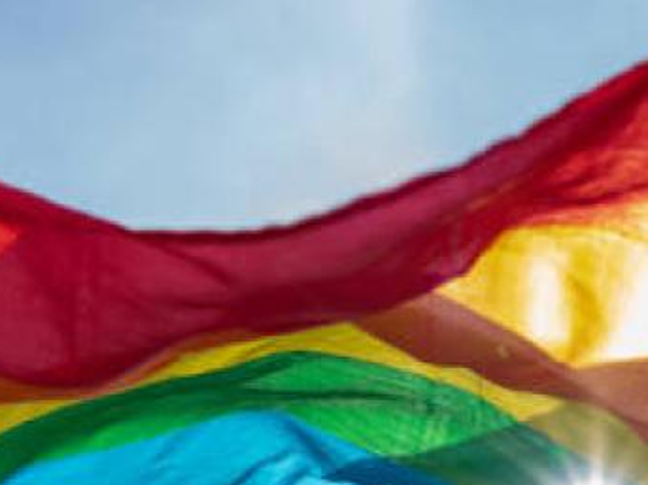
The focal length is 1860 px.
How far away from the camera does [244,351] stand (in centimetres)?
303

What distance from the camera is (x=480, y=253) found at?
9.23 feet

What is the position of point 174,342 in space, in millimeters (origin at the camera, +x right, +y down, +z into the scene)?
(-220, 149, 2812)

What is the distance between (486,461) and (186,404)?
1.73ft

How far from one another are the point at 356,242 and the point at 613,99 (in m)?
0.44

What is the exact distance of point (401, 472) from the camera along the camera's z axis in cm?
339

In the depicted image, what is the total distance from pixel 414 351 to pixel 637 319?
370 millimetres

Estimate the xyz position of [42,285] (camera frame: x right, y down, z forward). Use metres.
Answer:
(-0.42, 0.06, 2.84)

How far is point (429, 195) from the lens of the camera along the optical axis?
8.93 ft

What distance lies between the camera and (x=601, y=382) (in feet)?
9.51

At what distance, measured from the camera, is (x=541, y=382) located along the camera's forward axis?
9.68ft

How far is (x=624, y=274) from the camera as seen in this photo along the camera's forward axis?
285cm

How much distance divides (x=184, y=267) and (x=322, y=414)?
24.7 inches

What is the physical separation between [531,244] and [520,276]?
6cm

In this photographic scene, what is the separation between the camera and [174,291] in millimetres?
2789

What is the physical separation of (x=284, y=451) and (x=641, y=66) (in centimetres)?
111

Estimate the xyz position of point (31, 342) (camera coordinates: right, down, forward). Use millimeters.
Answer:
(-434, 150, 2851)

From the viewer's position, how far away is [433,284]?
2.80 metres
